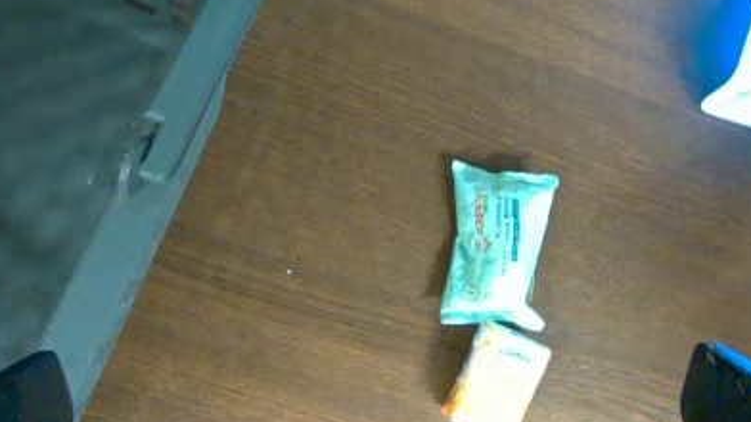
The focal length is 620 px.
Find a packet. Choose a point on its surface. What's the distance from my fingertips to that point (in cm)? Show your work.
Where the fingertips would meet: pixel (374, 383), depth ~ 9.5 cm
Packet: pixel (504, 200), depth ~ 49.1 cm
Forward = object depth - fingertip depth = 49.1 - 9.5 = 39.6 cm
Right of the fingertips ~ 9.8 cm
Down from the fingertips ~ -0.5 cm
Distance = sqrt(forward**2 + right**2 + down**2) = sqrt(39.6**2 + 9.8**2 + (-0.5)**2) = 40.8 cm
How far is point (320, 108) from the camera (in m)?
0.51
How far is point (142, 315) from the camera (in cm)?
44.9
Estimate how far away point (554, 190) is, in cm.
52.8
